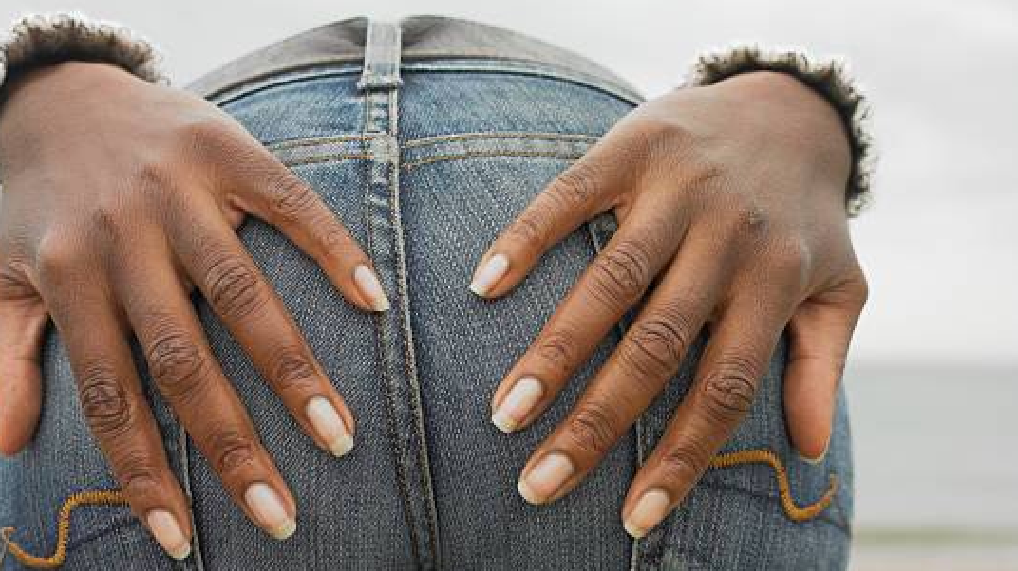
<question>Depth of the surface at <57, 268> from the viewer?
A: 22.2 inches
B: 38.7 inches</question>
<answer>A</answer>
<question>Depth reading at the white fleece cuff @ <19, 54>?
A: 16.8 inches
B: 24.4 inches
C: 35.3 inches</question>
<answer>B</answer>
<question>distance the white fleece cuff @ <19, 54> and the belt loop @ <380, 55>
A: 17.8 inches
B: 12.3 inches
C: 8.4 inches
D: 5.8 inches</question>
<answer>D</answer>
<question>I need to know: is the belt loop @ <380, 55> over 53 inches from the camera?
A: No
B: Yes</question>
<answer>A</answer>
<question>Compute the norm of the vector from the surface at <308, 215> to the surface at <832, 289>.
A: 8.5 inches
B: 12.9 inches</question>
<answer>A</answer>
<question>Estimate depth: the surface at <308, 215>.
A: 11.2 inches
B: 22.3 inches</question>
<answer>B</answer>
<question>How far into the scene is the surface at <832, 289>, counting from the camera?
A: 46.0 inches
B: 24.2 inches</question>
<answer>B</answer>
